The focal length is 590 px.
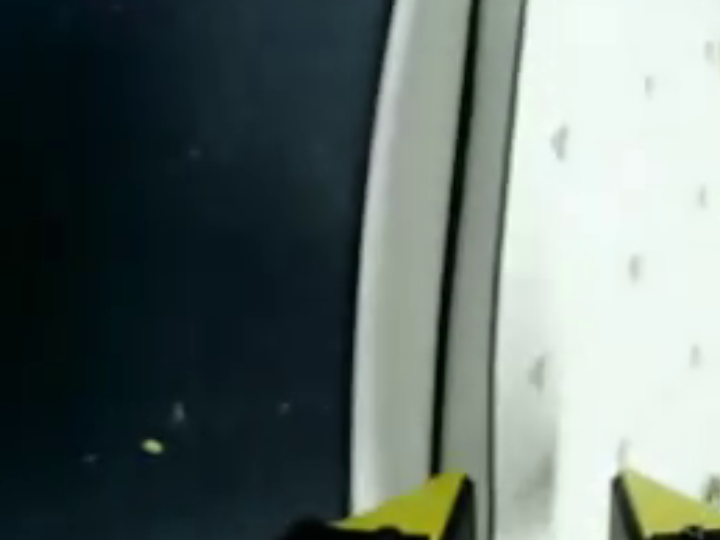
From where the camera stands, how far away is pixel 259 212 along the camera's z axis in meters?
0.141

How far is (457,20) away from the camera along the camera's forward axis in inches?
6.23

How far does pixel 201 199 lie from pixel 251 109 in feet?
0.080

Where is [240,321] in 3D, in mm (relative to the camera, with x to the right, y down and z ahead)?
(-29, 12, 140)

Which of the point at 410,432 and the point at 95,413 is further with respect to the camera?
the point at 410,432

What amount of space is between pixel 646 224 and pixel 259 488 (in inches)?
4.58

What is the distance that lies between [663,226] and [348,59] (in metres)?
0.092

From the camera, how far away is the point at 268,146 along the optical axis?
0.464ft

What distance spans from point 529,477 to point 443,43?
0.116 m

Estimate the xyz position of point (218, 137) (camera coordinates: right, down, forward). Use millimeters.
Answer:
(-35, -30, 135)

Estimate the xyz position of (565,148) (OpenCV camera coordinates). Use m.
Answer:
(0.041, -0.025, 0.112)

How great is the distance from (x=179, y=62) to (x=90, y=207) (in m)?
0.038

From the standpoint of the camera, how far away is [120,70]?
12.2 cm

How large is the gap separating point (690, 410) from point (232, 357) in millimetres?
124

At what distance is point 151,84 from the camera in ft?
0.413

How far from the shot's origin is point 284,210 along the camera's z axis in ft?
0.475

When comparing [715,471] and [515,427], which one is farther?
[715,471]

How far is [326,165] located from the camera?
0.490 feet

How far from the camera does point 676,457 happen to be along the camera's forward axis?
0.465 ft

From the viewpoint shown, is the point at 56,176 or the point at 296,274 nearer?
the point at 56,176

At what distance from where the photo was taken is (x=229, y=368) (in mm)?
139

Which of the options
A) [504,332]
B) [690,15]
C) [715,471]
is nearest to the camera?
[504,332]

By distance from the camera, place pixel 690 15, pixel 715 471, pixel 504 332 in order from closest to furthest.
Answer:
1. pixel 504 332
2. pixel 690 15
3. pixel 715 471
